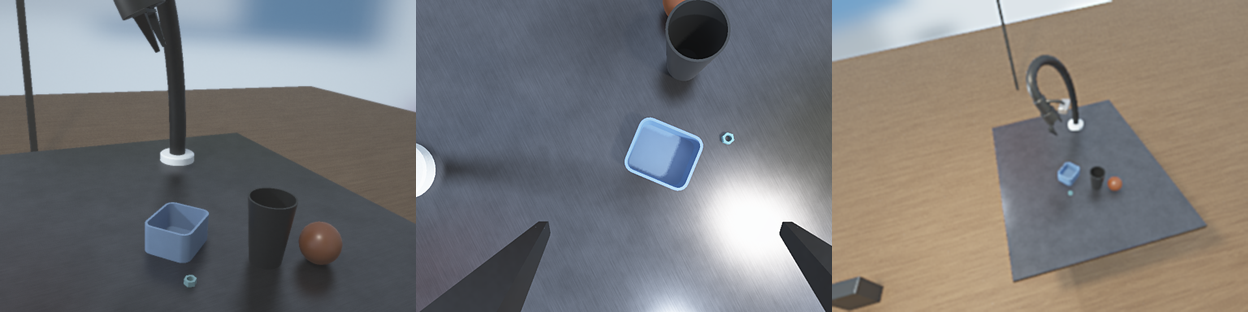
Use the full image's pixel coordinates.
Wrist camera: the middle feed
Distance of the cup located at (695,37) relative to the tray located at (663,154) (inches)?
6.9 in

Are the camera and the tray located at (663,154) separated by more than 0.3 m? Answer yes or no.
Yes

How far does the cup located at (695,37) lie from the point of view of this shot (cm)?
36.9 cm

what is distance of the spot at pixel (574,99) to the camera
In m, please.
0.419 m

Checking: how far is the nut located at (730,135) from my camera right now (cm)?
39.4 cm

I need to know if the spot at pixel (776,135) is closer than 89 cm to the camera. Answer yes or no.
Yes

